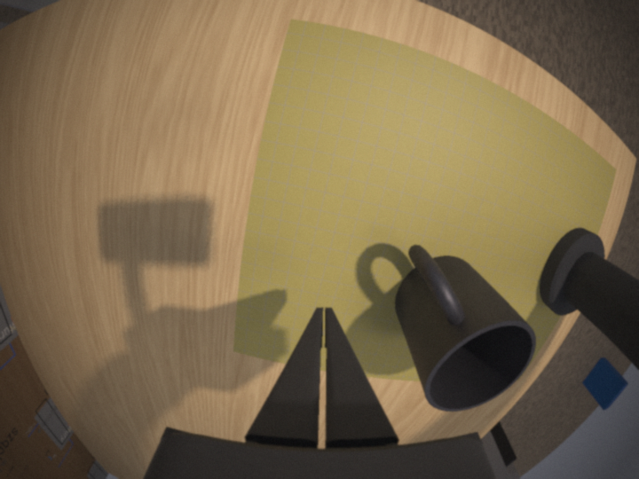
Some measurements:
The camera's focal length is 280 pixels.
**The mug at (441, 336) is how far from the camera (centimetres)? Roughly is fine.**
13 centimeters

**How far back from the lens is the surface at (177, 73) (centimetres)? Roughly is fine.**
15 centimeters

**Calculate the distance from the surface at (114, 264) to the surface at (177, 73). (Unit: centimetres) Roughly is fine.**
18 centimeters

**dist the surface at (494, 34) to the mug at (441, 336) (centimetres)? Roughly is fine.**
141 centimeters

